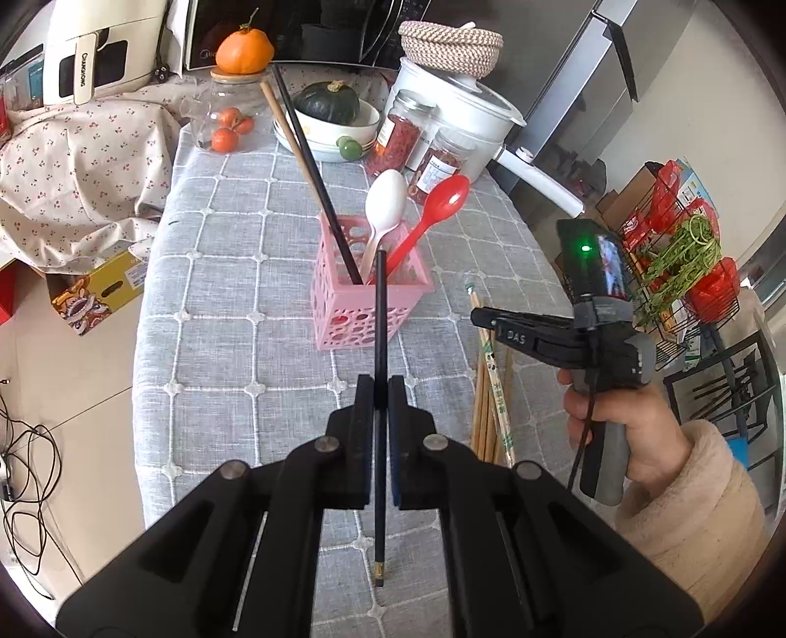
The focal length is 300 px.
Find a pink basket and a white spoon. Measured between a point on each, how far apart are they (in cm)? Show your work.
Pink basket: pixel (342, 308), depth: about 21.6 cm
White spoon: pixel (386, 200), depth: about 22.7 cm
Difference across the image: about 9.1 cm
Depth difference = 22.7 - 21.6 = 1.1 cm
Total distance = sqrt(difference across the image^2 + depth difference^2) = sqrt(9.1^2 + 1.1^2) = 9.2 cm
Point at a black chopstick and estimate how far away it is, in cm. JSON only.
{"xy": [328, 209], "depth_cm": 20.6}
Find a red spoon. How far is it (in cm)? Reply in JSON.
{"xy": [446, 200], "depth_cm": 21.8}
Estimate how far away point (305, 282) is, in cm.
30.0
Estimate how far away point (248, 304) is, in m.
0.267
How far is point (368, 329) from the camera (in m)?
0.253
